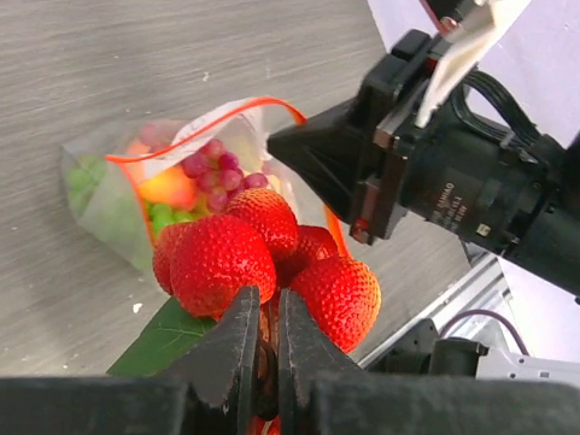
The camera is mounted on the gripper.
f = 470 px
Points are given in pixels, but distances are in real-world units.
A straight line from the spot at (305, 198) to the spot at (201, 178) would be two hundred twelve millimetres long.
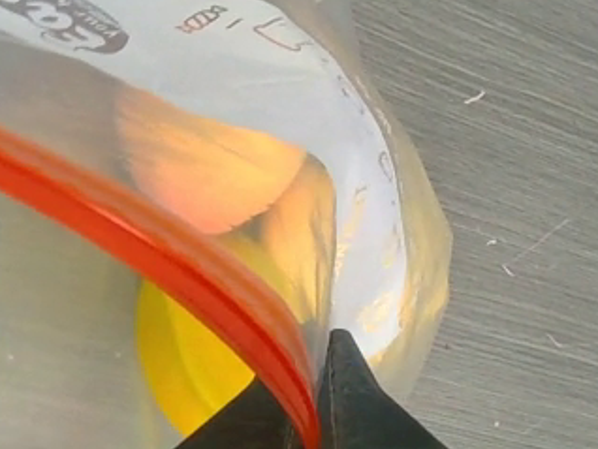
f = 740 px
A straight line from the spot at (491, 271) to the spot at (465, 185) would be forty-seven millimetres long.
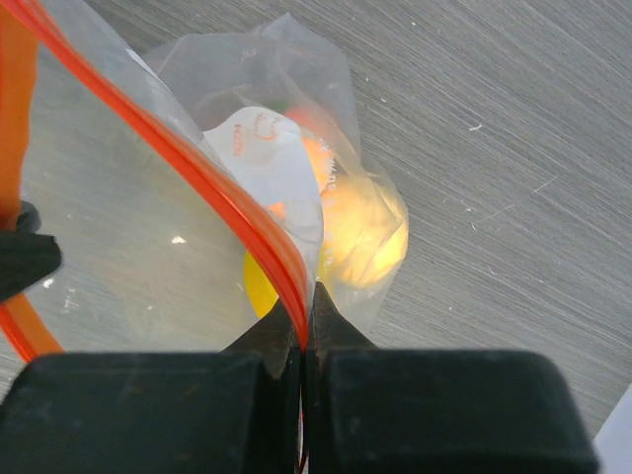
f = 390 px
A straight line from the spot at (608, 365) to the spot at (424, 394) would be five hundred twenty-nine millimetres long.
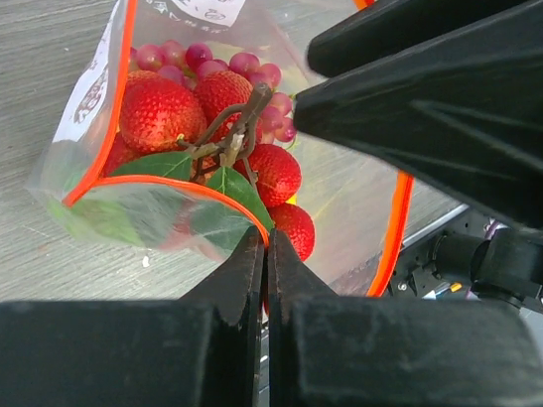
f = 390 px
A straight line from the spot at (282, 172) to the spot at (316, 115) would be ninety-three millimetres long.
